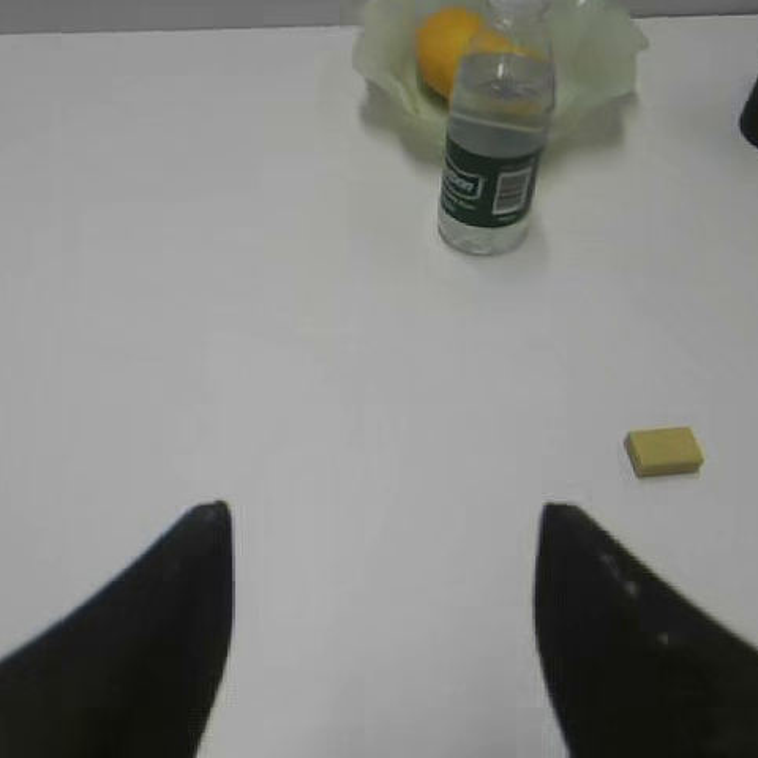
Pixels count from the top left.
If the bottle at (x=502, y=90) drifted to the right in the image, would it gain clearance from the yellow eraser?
no
Cropping away the lower part of the picture bit by bit, which of the yellow eraser or the bottle at (x=502, y=90) is the last to remain?
the bottle
Which way, right or left, should you tell someone standing in front of the camera and facing it to turn so the yellow eraser is straight ahead?
left
Suppose the picture is rotated 270 degrees counterclockwise. Is the bottle at (x=502, y=90) then in the bottom or top half?
bottom
In a y-up frame laid over the photo, is the y component of the offset vector from the yellow eraser toward the bottle at (x=502, y=90) positive or negative?
positive
